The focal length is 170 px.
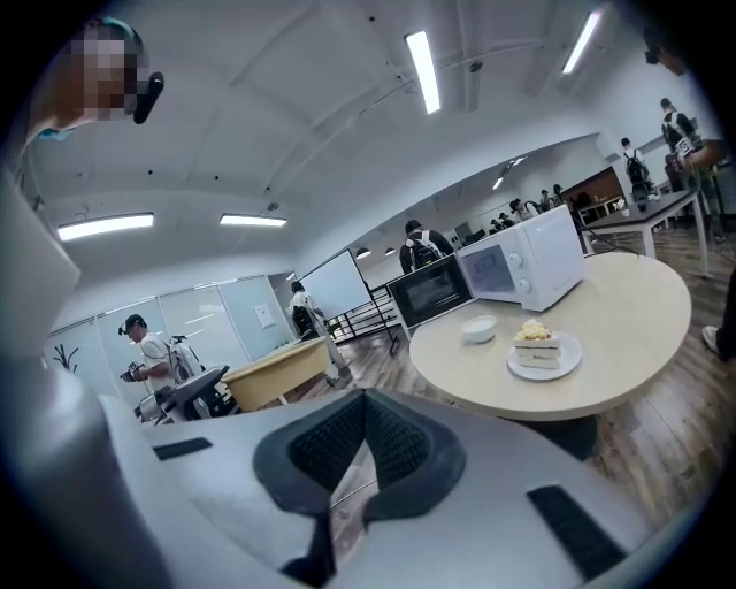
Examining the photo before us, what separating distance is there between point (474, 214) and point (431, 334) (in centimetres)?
415.3

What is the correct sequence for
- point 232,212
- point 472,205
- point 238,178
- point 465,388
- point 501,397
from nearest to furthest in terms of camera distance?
point 501,397, point 465,388, point 238,178, point 232,212, point 472,205

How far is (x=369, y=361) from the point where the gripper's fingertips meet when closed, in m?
2.630

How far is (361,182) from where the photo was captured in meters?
3.182

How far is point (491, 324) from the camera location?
0.405 metres

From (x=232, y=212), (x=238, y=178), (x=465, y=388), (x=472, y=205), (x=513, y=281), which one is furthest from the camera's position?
(x=472, y=205)

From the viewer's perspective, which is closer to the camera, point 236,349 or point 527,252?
point 527,252

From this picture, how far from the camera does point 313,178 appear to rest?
3.138 meters

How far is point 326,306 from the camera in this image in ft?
9.560

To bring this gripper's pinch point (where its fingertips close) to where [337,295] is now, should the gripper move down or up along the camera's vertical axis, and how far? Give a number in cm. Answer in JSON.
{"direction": "up", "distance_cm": 12.7}

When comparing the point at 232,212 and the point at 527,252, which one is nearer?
the point at 527,252

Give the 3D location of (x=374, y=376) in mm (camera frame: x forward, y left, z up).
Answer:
(2059, -72, -962)

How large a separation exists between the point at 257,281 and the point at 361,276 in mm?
2464

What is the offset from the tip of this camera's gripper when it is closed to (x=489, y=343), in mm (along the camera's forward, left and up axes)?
(291, -326, -62)

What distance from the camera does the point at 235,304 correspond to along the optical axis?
2904 mm

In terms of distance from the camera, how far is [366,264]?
191.28 inches

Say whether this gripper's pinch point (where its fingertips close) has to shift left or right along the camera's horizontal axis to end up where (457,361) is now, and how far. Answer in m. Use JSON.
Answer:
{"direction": "right", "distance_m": 0.235}

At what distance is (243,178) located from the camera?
2.306 metres

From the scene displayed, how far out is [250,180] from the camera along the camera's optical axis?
95.22 inches

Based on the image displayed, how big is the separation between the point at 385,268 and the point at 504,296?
4.251 metres

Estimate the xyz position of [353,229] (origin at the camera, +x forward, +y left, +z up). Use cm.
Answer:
(353.6, 31.8, 149.4)

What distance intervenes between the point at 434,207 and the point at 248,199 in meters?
4.026

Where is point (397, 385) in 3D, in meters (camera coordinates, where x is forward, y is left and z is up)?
(1.639, -0.291, -0.873)

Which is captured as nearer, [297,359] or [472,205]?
[297,359]

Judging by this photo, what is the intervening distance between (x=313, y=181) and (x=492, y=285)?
3963mm

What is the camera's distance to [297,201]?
11.665ft

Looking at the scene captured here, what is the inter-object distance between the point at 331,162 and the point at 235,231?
8.077 feet
